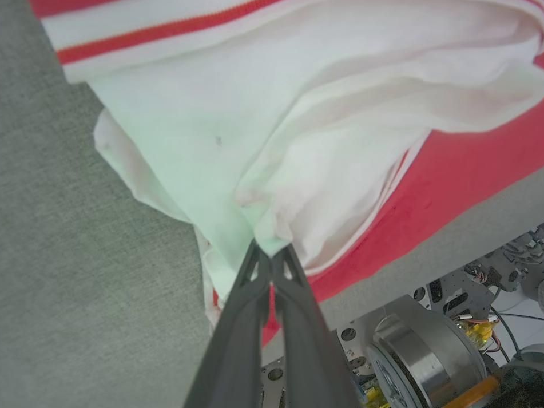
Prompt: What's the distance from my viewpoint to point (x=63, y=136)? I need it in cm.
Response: approx. 10.9 centimeters

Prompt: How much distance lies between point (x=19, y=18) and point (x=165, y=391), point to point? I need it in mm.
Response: approx. 199 millimeters

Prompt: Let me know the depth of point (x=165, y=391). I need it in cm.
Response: approx. 16.9 centimeters

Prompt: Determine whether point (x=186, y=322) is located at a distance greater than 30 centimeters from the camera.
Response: no

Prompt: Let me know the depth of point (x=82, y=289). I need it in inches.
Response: approx. 5.3 inches

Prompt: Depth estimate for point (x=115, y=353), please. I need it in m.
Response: approx. 0.152 meters

